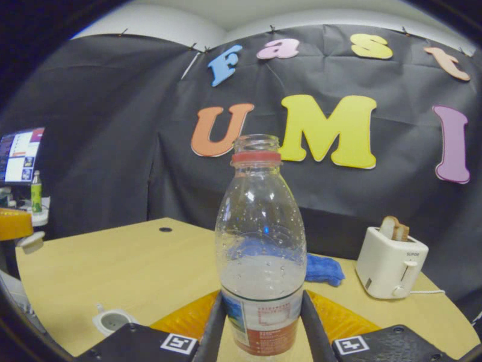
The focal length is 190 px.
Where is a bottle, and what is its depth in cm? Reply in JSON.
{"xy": [260, 251], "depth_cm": 10.1}
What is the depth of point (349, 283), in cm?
46.3
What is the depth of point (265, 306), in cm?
10.1
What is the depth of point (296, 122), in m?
0.654
